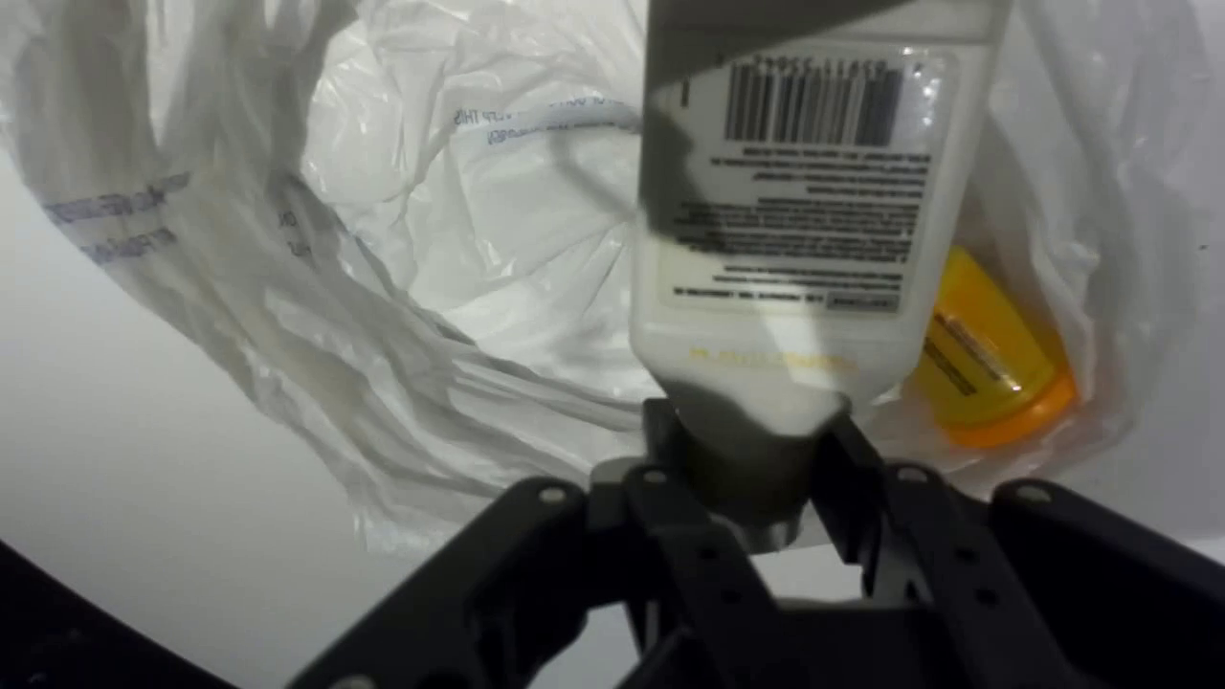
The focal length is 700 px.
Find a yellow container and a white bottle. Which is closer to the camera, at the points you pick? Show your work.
Yellow container: at (981, 349), depth ~ 22.4 cm
White bottle: at (766, 331), depth ~ 12.9 cm
Comparison: 12.9 < 22.4
Closer to the camera: white bottle
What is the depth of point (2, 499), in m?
0.45
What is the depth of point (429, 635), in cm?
8.8
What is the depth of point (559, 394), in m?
0.29
